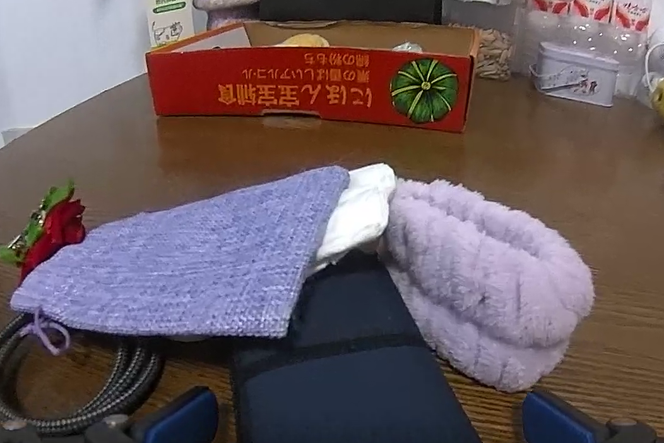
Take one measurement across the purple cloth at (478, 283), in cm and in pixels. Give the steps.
Real size: about 7.8 cm
Edges: (386, 229), (569, 337)
Apparent size = sqrt((569 - 386)^2 + (337 - 229)^2) = 212 px
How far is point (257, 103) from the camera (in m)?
0.418
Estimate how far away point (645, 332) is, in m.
0.202
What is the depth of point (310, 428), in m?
0.131
